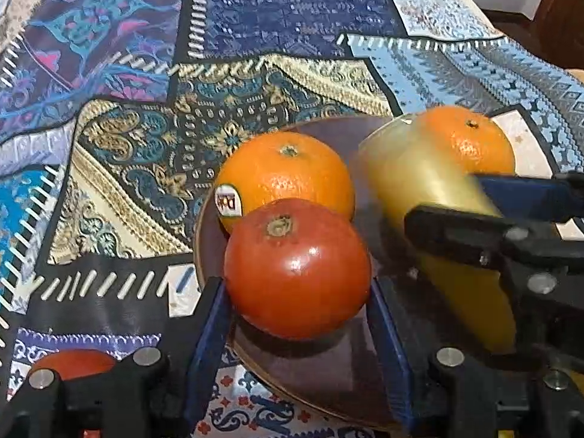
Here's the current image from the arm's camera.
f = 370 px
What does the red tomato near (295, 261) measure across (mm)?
roughly 44 mm

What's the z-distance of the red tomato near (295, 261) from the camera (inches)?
About 4.1 in.

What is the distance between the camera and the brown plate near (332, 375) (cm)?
It's 13.0 cm away.

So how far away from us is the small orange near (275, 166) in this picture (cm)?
About 15.4 cm from the camera.

